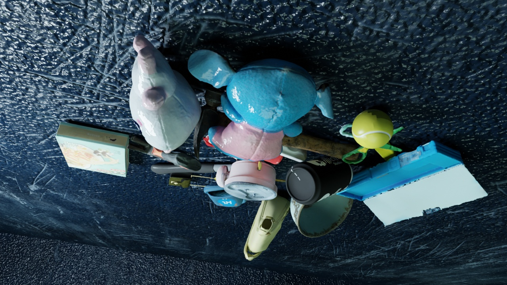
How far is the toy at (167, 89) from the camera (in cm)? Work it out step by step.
Endpoints: (133, 39), (193, 130)
Physical span ≈ 15.8 cm
Span in the image = √((193 - 133)² + (130 - 39)²) = 109 px
Focal length ≈ 360 px
Distance from the camera = focal length × physical span / span in the image = 360 × 15.8 / 109 = 52.2 cm
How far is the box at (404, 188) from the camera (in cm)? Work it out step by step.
Endpoints: (338, 194), (461, 157)
Physical span ≈ 26.8 cm
Span in the image = √((461 - 338)² + (194 - 157)²) = 128 px
Distance from the camera = focal length × physical span / span in the image = 360 × 26.8 / 128 = 75.4 cm
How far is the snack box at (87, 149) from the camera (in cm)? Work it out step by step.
Endpoints: (56, 139), (129, 152)
Physical span ≈ 17.5 cm
Span in the image = √((129 - 56)² + (152 - 139)²) = 74 px
Distance from the camera = focal length × physical span / span in the image = 360 × 17.5 / 74 = 85.1 cm
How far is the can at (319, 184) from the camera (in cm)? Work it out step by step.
Endpoints: (287, 191), (349, 164)
Physical span ≈ 13.6 cm
Span in the image = √((349 - 287)² + (191 - 164)²) = 68 px
Distance from the camera = focal length × physical span / span in the image = 360 × 13.6 / 68 = 72.0 cm
